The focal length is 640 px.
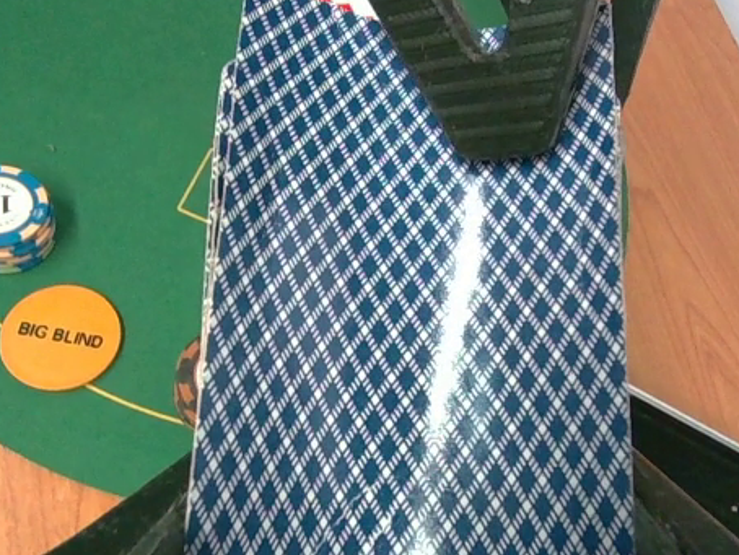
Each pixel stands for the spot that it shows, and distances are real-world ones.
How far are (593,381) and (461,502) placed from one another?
0.02 metres

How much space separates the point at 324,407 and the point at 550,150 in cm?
4.5

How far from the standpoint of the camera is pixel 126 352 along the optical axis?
30.8 cm

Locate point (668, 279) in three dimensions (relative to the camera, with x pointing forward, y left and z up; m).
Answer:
(0.434, -0.210, -0.001)

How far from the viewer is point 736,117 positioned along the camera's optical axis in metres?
0.53

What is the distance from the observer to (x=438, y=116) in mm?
86

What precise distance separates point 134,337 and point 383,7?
261 millimetres

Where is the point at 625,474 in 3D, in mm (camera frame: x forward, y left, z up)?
(72, -29, -23)

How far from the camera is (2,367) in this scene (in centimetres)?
29.1

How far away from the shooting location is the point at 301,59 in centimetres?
8.7

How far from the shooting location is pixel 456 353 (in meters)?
0.08

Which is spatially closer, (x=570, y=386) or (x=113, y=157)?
(x=570, y=386)

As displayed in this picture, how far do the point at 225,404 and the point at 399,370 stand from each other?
2.0 cm

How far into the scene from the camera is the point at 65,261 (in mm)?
314

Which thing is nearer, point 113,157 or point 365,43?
point 365,43

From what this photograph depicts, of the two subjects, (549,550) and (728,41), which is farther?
(728,41)

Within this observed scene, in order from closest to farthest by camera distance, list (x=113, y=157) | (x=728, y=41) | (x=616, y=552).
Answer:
(x=616, y=552) → (x=113, y=157) → (x=728, y=41)

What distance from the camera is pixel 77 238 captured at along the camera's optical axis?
319 millimetres

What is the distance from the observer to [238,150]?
82 mm

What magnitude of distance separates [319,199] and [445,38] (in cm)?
2.7

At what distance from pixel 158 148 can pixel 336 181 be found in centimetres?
29.2

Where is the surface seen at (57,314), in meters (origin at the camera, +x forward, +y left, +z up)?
(0.302, 0.142, -0.017)

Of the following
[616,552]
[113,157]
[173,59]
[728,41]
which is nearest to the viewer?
[616,552]
